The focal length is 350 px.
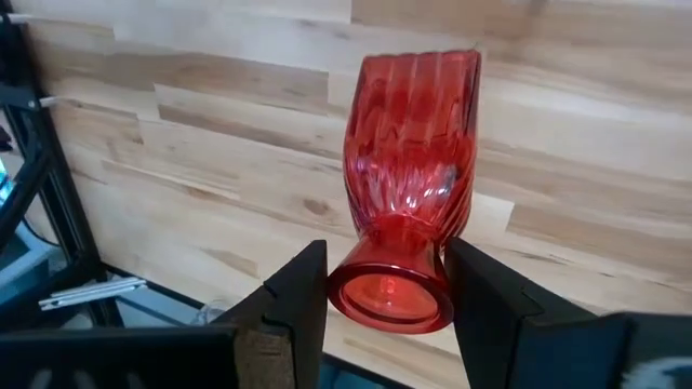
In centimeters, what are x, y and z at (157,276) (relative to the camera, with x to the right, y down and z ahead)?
(-34.2, 14.1, 61.0)

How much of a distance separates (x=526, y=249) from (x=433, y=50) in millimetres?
207

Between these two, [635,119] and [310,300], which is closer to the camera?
[310,300]

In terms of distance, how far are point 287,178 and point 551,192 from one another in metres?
0.27

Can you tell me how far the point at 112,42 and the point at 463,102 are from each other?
0.47 metres

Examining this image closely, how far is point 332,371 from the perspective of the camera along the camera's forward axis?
54.1 centimetres

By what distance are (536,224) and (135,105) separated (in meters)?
0.49

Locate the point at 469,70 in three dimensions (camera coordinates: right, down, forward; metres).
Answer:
(0.039, -0.042, 0.117)

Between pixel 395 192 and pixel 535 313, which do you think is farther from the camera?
pixel 395 192

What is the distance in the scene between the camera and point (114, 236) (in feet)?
1.98

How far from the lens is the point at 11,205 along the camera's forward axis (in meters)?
0.51

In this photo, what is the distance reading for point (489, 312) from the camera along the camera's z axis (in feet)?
0.25

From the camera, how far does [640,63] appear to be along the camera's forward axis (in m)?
0.25

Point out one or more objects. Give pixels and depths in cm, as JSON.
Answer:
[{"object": "ribbed red vase", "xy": [411, 162], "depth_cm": 10.7}]

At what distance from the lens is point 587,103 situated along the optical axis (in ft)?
0.88

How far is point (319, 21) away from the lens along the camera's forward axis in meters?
0.32

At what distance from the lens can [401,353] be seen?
46.8 centimetres

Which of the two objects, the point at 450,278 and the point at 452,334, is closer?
the point at 450,278
